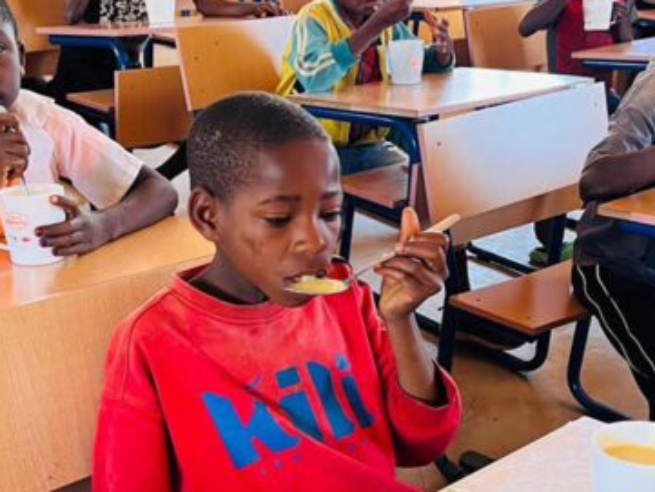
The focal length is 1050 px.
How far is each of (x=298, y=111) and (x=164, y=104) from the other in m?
2.42

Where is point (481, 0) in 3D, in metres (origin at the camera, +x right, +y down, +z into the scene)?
(0.76, -1.21, 5.20)

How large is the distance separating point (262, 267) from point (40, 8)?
3.66 m

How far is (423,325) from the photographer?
3218mm

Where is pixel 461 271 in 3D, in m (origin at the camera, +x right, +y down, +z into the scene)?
(0.41, 0.08, 3.21)

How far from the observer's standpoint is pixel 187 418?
1170mm

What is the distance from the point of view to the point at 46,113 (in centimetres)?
191

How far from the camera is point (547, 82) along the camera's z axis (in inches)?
124

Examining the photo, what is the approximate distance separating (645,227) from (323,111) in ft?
4.13

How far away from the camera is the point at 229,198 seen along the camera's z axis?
4.04 ft

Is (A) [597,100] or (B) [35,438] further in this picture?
(A) [597,100]

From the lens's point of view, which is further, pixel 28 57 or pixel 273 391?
pixel 28 57

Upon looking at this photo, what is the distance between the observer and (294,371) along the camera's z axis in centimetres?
124

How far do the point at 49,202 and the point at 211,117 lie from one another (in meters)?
0.48

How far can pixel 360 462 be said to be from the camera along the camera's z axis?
1218 mm

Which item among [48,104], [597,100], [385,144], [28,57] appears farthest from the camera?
[28,57]

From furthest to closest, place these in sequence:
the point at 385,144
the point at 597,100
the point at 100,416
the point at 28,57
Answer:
the point at 28,57, the point at 385,144, the point at 597,100, the point at 100,416

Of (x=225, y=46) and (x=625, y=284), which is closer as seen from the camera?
(x=625, y=284)

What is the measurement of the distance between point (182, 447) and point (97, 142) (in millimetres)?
909

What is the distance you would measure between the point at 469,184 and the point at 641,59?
1.54m

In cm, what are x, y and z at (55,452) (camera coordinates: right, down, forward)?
(-34, 26, 129)

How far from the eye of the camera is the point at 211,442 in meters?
1.17

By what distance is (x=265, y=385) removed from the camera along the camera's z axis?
121 centimetres
